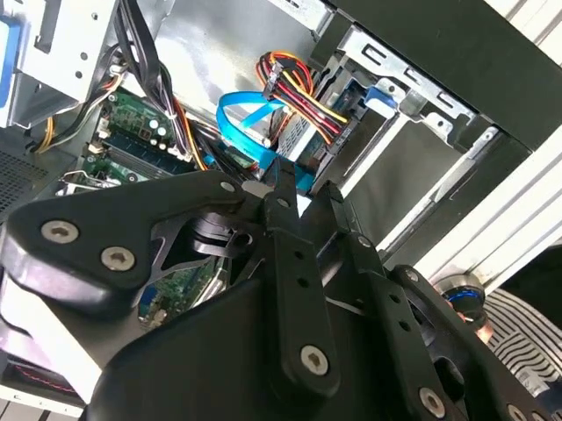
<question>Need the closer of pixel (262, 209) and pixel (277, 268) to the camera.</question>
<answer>Pixel (277, 268).</answer>
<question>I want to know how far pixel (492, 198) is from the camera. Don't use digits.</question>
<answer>Four hundred six millimetres.</answer>
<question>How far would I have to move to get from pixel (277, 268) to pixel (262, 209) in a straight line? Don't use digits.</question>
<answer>Thirty-three millimetres.</answer>
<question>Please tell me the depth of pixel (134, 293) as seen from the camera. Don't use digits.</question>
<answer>Sixty-six millimetres.</answer>
